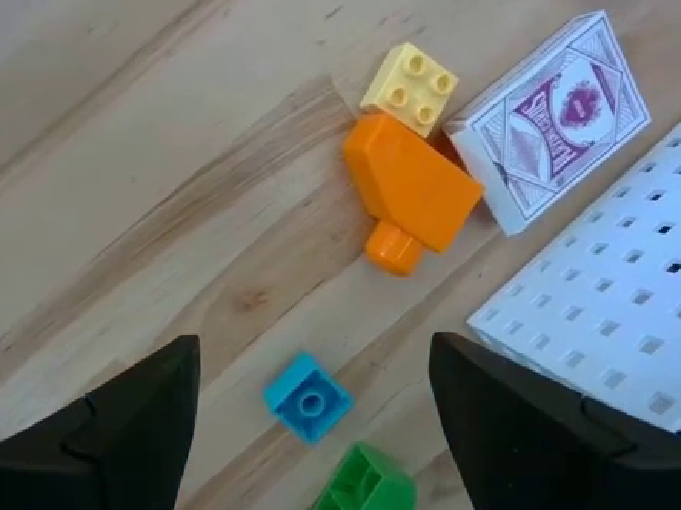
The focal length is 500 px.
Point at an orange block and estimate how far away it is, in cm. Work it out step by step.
Location: (418, 192)
Edge pixels: (348, 163), (451, 240)
Size in pixels = sqrt((451 - 348)^2 + (240 - 163)^2) = 129 px
Physical size ≈ 6.1 cm
Depth = focal length * physical size / size in pixels = 500 * 6.1 / 129 = 23.6 cm
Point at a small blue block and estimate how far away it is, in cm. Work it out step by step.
Location: (309, 401)
Edge pixels: (281, 373), (333, 425)
Size in pixels = sqrt((333 - 281)^2 + (425 - 373)^2) = 74 px
Physical size ≈ 3.8 cm
Depth = focal length * physical size / size in pixels = 500 * 3.8 / 74 = 25.7 cm
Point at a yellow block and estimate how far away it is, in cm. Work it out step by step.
Location: (412, 86)
Edge pixels: (379, 72), (444, 107)
Size in pixels = sqrt((444 - 379)^2 + (107 - 72)^2) = 74 px
Physical size ≈ 3.5 cm
Depth = focal length * physical size / size in pixels = 500 * 3.5 / 74 = 23.6 cm
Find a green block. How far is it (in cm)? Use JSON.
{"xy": [368, 496], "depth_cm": 26.3}
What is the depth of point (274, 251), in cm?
25.1
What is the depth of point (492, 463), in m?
0.08
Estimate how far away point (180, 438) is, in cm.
9.0
